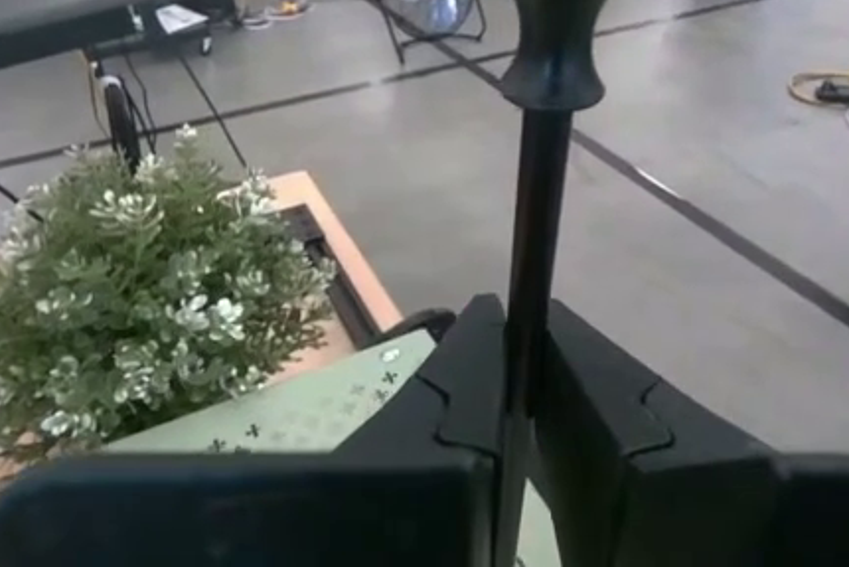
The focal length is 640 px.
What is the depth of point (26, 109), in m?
2.86
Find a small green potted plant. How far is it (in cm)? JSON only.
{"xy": [143, 301], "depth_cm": 28.9}
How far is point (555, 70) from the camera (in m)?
0.08
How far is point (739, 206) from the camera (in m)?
2.12
